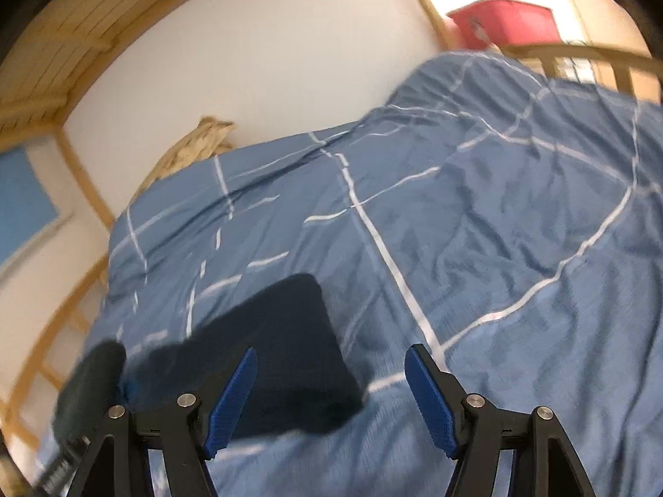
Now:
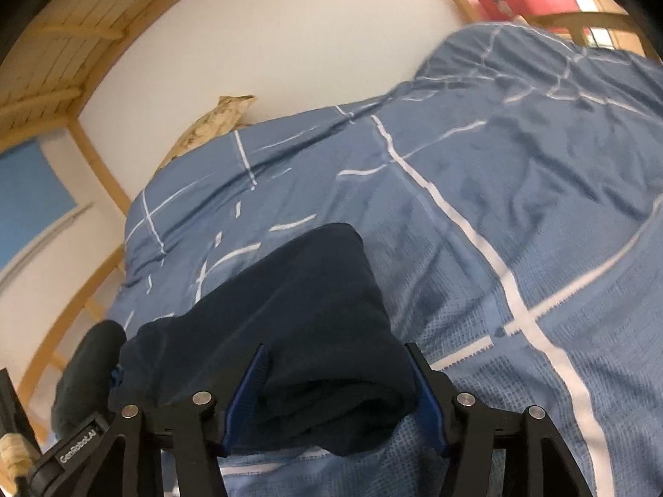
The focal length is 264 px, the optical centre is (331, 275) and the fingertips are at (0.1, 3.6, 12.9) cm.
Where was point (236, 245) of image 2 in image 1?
[219, 276]
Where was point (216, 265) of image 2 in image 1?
[203, 293]
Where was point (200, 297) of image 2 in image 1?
[192, 322]
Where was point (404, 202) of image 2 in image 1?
[356, 250]
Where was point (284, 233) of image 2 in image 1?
[261, 268]
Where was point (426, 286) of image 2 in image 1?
[364, 324]
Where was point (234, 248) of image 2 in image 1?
[218, 279]
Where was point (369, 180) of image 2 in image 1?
[331, 224]
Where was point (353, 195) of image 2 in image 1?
[317, 239]
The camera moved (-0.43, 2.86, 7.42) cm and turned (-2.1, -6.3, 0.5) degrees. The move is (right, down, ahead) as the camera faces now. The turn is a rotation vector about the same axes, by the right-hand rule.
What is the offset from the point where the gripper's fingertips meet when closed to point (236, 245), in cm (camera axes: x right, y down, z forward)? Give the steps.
Match in image 1: (219, 276)
Lens distortion: too large to triangulate
Depth by eye ~ 34.2 cm
Right of the camera ~ -13.0 cm
Down from the camera ~ -4.1 cm
From the fingertips = (right, down, depth) - fingertips = (-13.0, -4.1, 34.2) - (0.1, 3.6, 12.9) = (-13.1, -7.7, 21.3) cm
Between the fingers? no
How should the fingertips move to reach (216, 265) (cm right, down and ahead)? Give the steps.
Match in image 1: (203, 293)
Lens distortion: too large to triangulate
Depth by eye ~ 32.8 cm
Right of the camera ~ -15.2 cm
Down from the camera ~ -1.4 cm
From the fingertips = (right, down, depth) - fingertips = (-15.2, -1.4, 32.8) - (0.1, 3.6, 12.9) = (-15.3, -5.0, 19.9) cm
Between the fingers? no
